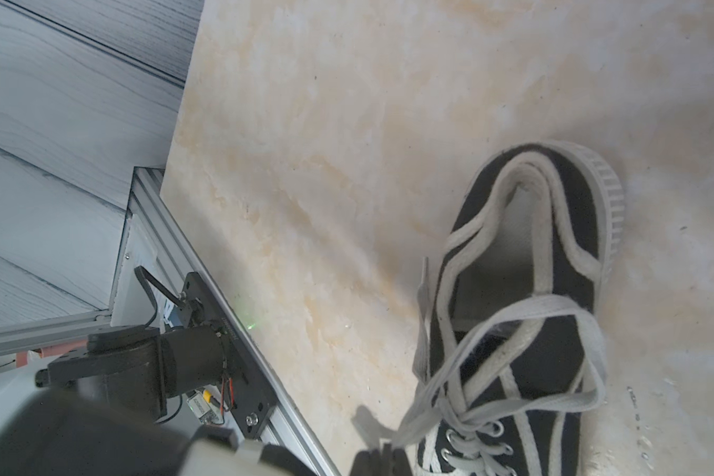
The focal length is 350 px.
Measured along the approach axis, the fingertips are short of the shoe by 0.050 m.
